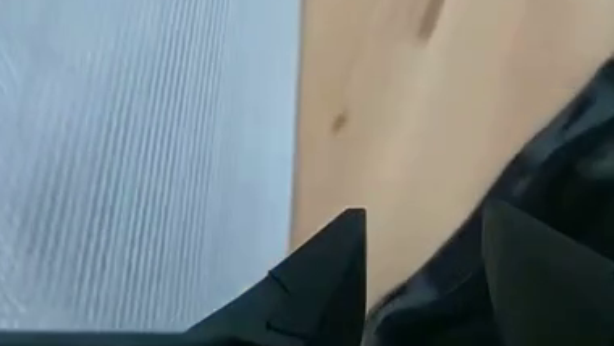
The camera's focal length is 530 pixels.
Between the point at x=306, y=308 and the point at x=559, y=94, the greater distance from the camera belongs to the point at x=559, y=94.
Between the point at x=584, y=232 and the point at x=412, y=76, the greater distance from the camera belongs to the point at x=412, y=76.
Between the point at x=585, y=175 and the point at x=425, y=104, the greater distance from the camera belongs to the point at x=425, y=104.
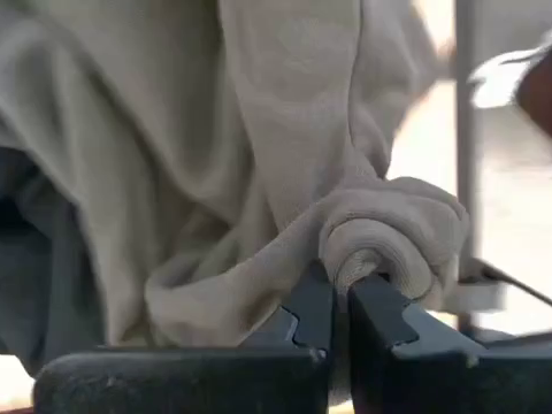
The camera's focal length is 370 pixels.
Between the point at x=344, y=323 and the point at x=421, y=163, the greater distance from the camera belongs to the point at x=421, y=163.
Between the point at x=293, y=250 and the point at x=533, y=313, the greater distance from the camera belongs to the point at x=533, y=313.
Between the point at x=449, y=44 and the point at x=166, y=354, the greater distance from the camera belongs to the point at x=449, y=44.
